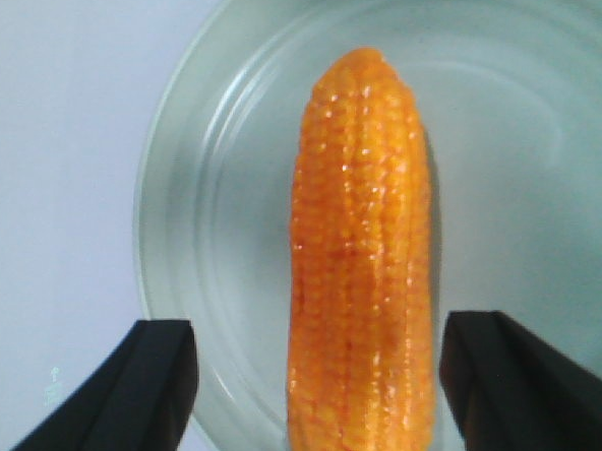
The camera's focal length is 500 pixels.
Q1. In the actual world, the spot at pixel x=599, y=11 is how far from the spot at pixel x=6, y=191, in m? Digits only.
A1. 0.267

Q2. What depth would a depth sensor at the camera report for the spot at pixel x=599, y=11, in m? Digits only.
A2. 0.139

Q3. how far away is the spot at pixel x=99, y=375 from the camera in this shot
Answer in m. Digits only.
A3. 0.094

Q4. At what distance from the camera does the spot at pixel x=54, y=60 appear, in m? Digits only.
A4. 0.242

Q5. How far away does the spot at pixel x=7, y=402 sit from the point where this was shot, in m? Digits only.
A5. 0.267

